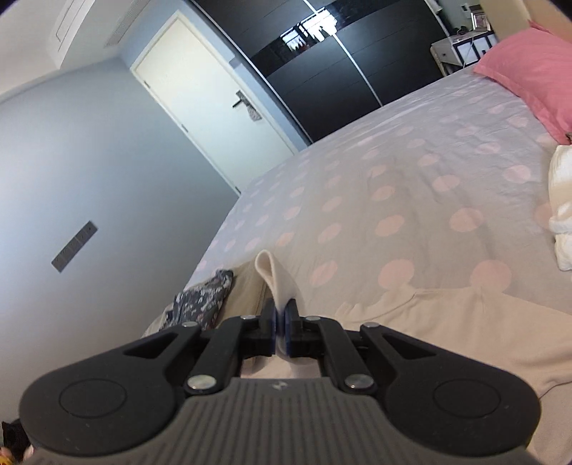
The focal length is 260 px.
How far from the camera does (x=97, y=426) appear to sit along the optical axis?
35 mm

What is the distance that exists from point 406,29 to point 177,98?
7.433 ft

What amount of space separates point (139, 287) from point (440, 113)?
2010 mm

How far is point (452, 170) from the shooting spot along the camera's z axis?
0.55 m

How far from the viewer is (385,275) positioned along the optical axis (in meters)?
0.48

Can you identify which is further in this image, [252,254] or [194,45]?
[194,45]

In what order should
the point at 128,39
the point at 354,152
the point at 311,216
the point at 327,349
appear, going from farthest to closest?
the point at 128,39
the point at 354,152
the point at 311,216
the point at 327,349

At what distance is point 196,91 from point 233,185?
3.686 ft

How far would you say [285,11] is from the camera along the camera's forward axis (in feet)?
5.42

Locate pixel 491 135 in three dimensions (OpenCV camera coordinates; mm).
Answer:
(584, -296, 528)

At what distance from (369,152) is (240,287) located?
2.247ft

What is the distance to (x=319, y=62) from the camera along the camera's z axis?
6.317ft

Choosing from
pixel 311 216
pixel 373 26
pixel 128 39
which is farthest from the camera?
pixel 128 39

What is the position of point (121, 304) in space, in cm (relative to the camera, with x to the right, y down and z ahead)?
(-107.4, 42.0, 154.3)

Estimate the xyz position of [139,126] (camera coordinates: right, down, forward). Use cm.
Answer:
(-132.1, -107.2, 209.2)

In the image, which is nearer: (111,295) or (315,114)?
(111,295)

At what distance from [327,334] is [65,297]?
179.3cm

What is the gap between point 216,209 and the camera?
8.473 ft

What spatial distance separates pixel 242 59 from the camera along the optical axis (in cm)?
200.4

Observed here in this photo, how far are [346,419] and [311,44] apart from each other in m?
2.49

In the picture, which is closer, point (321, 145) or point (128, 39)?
point (321, 145)

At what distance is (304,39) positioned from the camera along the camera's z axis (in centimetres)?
181.1

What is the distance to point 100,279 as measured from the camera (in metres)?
1.48
